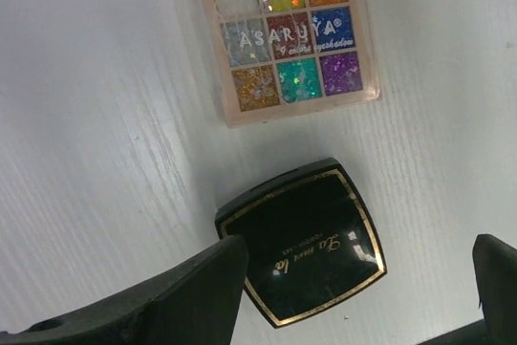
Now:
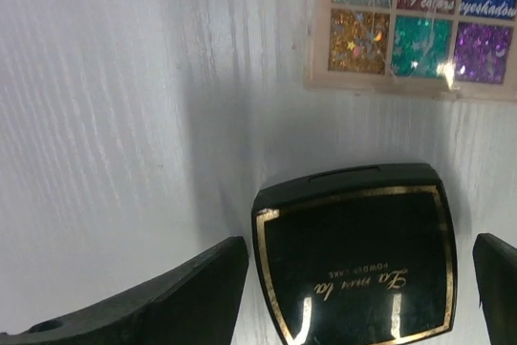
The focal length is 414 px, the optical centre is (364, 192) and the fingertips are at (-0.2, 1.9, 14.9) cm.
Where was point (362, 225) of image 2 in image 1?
[295, 210]
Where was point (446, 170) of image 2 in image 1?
[347, 158]
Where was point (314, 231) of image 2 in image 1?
[262, 224]
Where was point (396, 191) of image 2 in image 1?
[310, 179]
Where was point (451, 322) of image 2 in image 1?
[384, 266]
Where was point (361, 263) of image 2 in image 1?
[303, 238]
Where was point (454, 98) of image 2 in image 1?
[333, 107]
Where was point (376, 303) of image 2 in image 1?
[324, 266]
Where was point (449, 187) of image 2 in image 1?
[351, 168]
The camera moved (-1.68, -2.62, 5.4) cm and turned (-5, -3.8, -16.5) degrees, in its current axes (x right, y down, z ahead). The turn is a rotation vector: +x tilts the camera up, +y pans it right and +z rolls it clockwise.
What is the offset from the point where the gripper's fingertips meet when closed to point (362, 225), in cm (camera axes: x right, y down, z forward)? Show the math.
Match in image 1: (295, 210)
Lens distortion: small
Corrected for the turn = (295, 210) rotated by (5, 3.8, 16.5) degrees = (325, 158)
Disparity in y = 158 - 225 = -67 px
Pixels from centre = 158 - 192 = -34 px
Depth = (focal length * move down - pixels from centre * move ahead) / disparity = (414 * (-2.62) - (-34) * 5.4) / (-67) = (-1084.68 - (-183.6)) / (-67) = -901.08 / (-67) = 13.4 cm
Right of the camera = (x - centre x) * depth / focal length = (362 - 364) * 13.4 / 414 = -0.1 cm
Down from the camera = (y - centre y) * depth / focal length = (225 - 192) * 13.4 / 414 = 1.1 cm
Offset = (right, down, depth) - fingertips = (-0.1, 1.1, 13.4) - (-0.2, 1.9, 14.9) = (0.1, -0.8, -1.5) cm
Between the fingers? maybe
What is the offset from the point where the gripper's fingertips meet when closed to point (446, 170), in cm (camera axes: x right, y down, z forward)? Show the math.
Match in image 1: (347, 158)
Lens distortion: small
Corrected for the turn = (347, 158) rotated by (5, 3.8, 16.5) degrees = (390, 122)
Disparity in x = 390 - 446 = -56 px
Pixels from centre = 390 - 364 = 26 px
Depth = (focal length * move right - pixels from centre * move ahead) / disparity = (414 * (-1.68) - 26 * 5.4) / (-56) = (-695.52 - 140.4) / (-56) = -835.92 / (-56) = 14.9 cm
Right of the camera = (x - centre x) * depth / focal length = (446 - 364) * 14.9 / 414 = 3.0 cm
Down from the camera = (y - centre y) * depth / focal length = (170 - 192) * 14.9 / 414 = -0.8 cm
Offset = (right, down, depth) - fingertips = (3.0, -0.8, 14.9) - (-0.2, 1.9, 14.9) = (3.2, -2.7, 0.0) cm
Between the fingers? no
